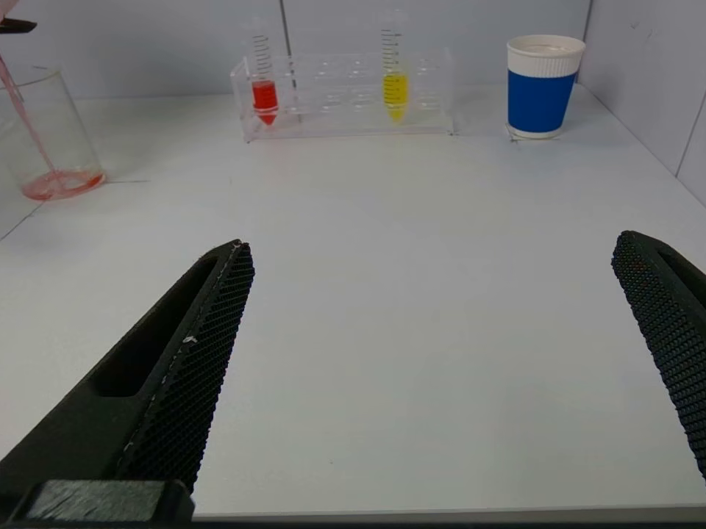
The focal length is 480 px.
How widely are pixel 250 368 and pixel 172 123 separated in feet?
1.475

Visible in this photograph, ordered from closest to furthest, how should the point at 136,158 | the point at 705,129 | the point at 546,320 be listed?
the point at 546,320, the point at 705,129, the point at 136,158

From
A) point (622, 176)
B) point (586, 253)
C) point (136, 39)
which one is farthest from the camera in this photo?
point (136, 39)

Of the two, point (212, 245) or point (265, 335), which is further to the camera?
point (212, 245)

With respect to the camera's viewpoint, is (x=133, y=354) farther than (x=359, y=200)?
No

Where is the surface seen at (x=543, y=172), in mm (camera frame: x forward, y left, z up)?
(448, -183, 89)

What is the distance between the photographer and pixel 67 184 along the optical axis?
48.1 cm

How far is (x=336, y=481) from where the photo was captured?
0.224 m

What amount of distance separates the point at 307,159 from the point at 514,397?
34.4cm

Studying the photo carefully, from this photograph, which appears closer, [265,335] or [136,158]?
[265,335]

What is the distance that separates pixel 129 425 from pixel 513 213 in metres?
0.369

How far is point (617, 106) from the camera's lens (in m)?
0.537

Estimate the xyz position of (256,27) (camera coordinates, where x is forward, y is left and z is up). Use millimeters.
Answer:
(652, 127, 315)

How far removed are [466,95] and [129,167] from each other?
1.378 ft

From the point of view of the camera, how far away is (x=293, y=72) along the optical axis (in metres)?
0.684

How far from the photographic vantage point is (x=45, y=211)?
0.465 metres

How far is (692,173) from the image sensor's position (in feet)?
1.306

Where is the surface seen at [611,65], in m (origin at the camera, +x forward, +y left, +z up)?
(0.546, -0.308, 0.238)

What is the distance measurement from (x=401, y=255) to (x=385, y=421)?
0.147 m

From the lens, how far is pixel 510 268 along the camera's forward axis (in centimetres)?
33.8

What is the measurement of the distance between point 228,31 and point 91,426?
683 millimetres

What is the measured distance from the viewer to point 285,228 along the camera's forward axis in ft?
1.330

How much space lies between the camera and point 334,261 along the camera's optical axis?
0.364 meters
